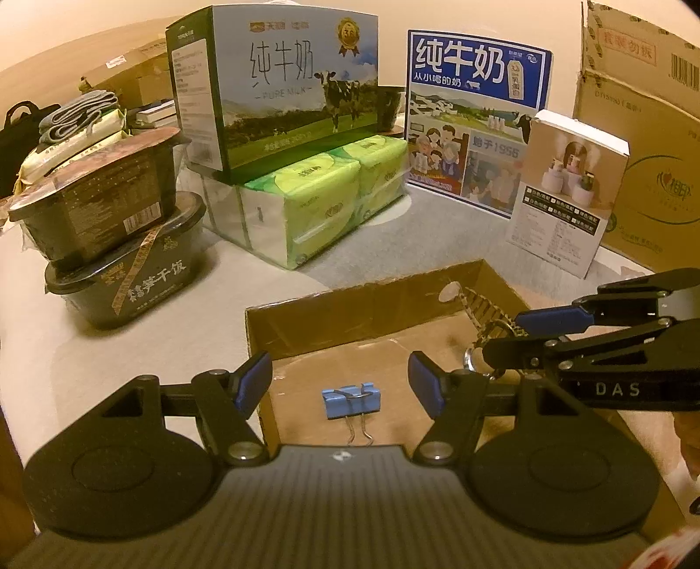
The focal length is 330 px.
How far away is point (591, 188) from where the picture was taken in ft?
0.960

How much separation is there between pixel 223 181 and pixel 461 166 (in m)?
0.360

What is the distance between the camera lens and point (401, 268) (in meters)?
0.371

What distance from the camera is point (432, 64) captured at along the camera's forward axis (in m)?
0.411

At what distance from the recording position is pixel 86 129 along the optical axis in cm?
59.8

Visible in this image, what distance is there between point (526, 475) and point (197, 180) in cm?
42.0

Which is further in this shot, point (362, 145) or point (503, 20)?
point (503, 20)

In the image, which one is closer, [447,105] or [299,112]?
[299,112]

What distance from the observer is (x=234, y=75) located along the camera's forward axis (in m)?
0.265

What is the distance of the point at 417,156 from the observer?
51.9 cm

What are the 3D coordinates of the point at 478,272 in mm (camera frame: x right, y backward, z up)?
(126, -283, 4)

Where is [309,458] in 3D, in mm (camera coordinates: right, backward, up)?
(-7, -58, -36)

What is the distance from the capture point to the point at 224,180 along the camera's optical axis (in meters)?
0.335

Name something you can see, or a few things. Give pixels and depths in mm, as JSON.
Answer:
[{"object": "small blue metal binder clip", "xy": [351, 397], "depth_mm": 221}, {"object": "shallow brown cardboard tray", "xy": [372, 293], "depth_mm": 254}]

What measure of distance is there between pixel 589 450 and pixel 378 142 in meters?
0.463

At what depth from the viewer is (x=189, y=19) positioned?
0.229 metres

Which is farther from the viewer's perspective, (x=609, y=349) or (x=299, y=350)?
(x=299, y=350)

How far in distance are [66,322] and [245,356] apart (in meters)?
0.254
